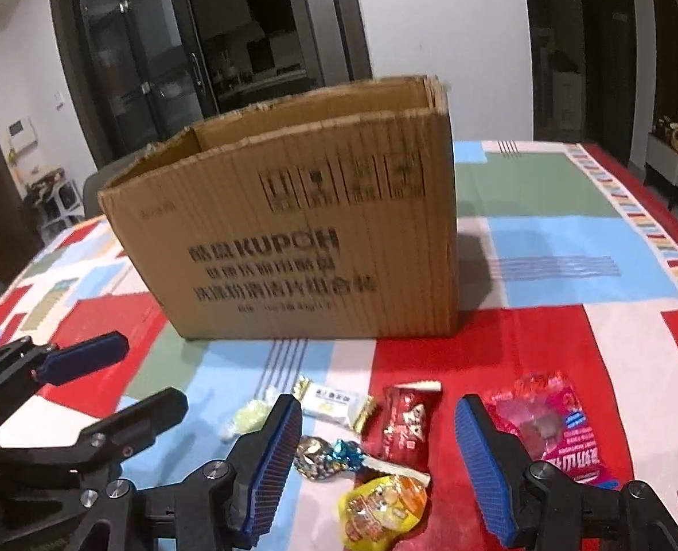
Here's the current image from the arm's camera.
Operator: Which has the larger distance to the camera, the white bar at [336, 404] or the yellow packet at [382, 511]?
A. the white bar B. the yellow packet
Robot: A
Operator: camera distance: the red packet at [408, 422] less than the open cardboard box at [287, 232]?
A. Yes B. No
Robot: A
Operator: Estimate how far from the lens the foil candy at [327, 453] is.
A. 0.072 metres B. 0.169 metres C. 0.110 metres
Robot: B
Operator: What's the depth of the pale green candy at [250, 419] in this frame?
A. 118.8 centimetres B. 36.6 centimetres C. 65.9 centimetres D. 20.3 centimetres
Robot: D
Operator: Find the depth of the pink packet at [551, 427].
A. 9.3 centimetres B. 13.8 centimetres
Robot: B
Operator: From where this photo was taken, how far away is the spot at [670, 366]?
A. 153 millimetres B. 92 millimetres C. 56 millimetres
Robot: A
